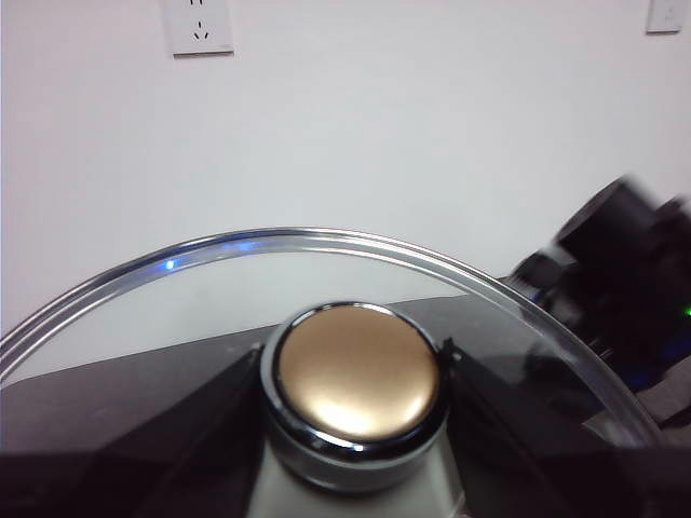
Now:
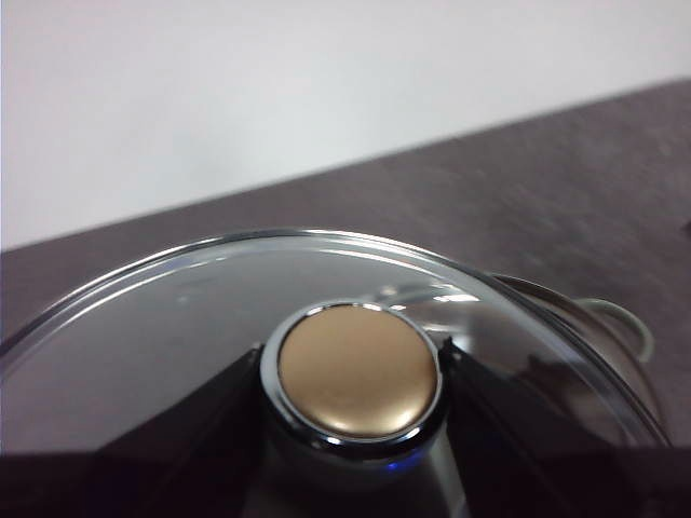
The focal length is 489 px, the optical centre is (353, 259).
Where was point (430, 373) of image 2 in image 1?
moved
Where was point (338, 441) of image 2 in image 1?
moved
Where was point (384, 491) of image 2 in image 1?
moved
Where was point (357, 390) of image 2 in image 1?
moved
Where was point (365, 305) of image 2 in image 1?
moved
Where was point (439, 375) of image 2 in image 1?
on the gripper
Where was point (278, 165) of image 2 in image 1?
[303, 291]
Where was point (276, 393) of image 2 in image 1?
moved
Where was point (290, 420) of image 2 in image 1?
moved
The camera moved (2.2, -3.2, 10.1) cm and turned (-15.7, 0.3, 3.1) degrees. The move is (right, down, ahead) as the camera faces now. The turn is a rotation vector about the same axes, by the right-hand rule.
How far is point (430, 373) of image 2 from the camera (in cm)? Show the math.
Same point in image 1: it moved, so can't triangulate
Depth by eye ~ 10.9 cm
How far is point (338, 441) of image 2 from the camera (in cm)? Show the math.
Same point in image 1: it moved, so can't triangulate
Depth by eye ~ 9.6 cm
